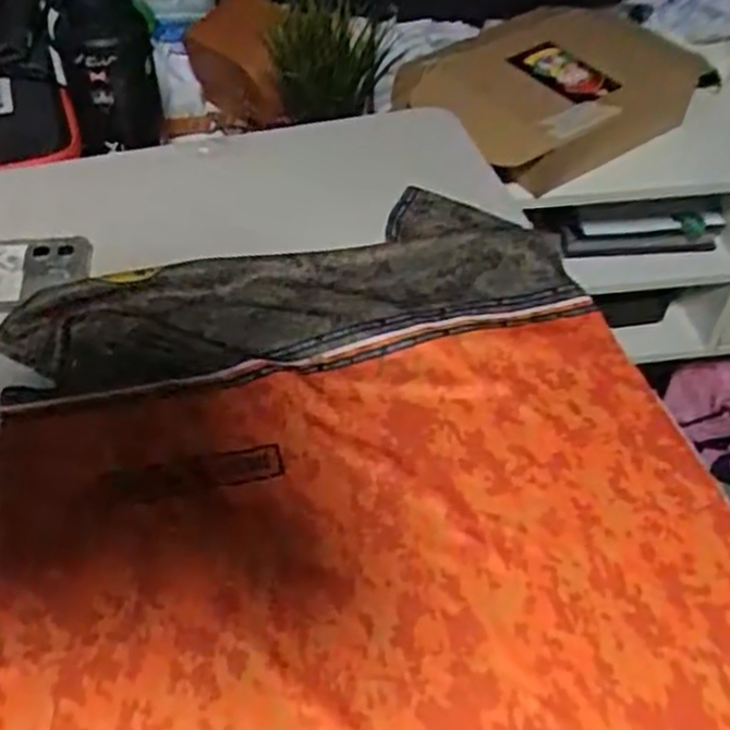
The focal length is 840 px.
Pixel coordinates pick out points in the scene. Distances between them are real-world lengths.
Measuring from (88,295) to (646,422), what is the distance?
459mm

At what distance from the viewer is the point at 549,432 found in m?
0.638

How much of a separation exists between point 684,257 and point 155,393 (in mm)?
818

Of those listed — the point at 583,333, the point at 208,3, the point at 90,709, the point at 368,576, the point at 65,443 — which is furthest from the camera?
the point at 208,3

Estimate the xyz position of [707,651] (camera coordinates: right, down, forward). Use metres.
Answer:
(0.215, 0.179, 0.526)

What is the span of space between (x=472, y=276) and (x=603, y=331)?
12.1 centimetres

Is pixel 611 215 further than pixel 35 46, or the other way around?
pixel 611 215

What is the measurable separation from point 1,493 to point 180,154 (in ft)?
1.301

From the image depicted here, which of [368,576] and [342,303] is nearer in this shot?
[368,576]

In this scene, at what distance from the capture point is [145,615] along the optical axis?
1.765 feet

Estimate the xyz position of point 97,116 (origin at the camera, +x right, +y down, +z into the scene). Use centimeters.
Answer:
(-30.5, -28.4, 95.9)

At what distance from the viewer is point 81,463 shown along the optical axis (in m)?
0.616

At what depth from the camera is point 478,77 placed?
1027mm

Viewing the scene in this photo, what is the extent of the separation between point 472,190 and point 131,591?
0.592m

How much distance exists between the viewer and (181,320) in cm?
68.9

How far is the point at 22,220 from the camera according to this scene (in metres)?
0.864

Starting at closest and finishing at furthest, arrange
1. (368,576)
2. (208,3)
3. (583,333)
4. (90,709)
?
(90,709) → (368,576) → (583,333) → (208,3)

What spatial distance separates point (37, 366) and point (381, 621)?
336 millimetres

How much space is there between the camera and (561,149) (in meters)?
0.944

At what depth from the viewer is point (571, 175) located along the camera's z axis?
3.212 ft

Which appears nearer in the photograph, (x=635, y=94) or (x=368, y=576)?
(x=368, y=576)

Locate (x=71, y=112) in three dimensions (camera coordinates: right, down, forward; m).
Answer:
(-0.346, -0.297, 0.991)

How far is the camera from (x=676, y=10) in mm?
1127
